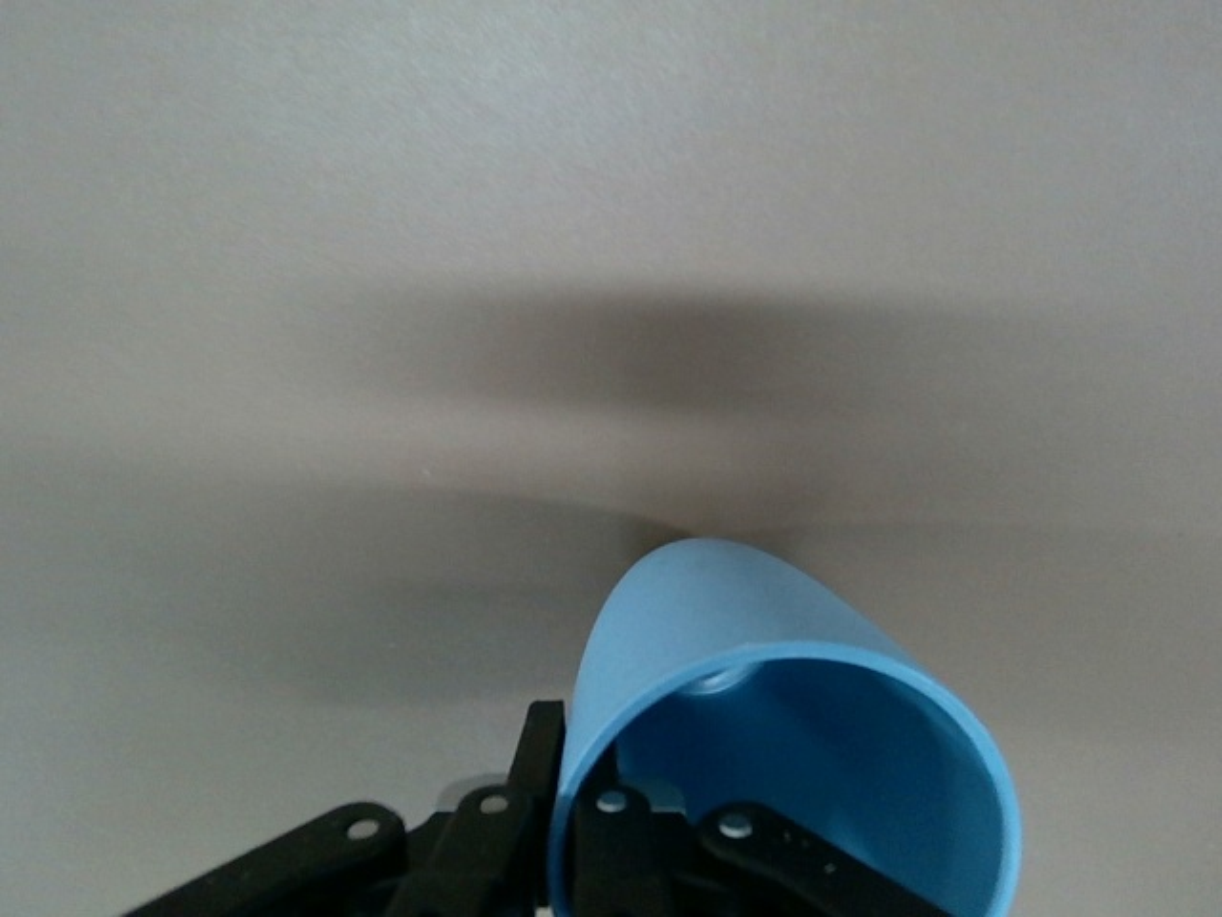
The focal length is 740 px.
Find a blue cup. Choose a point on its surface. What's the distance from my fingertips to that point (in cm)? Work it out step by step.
Where the fingertips would meet: at (570, 746), depth: about 16.4 cm
Blue cup: at (791, 705), depth: about 20.4 cm
Forward = object depth - fingertip depth = 20.4 - 16.4 = 4.0 cm
Right of the fingertips: about 5.9 cm
Down from the fingertips: about 0.4 cm
Straight-line distance = sqrt(forward^2 + right^2 + down^2) = sqrt(4.0^2 + 5.9^2 + 0.4^2) = 7.1 cm
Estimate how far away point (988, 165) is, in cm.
19.1
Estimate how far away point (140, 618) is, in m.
0.239
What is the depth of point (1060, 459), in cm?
22.2
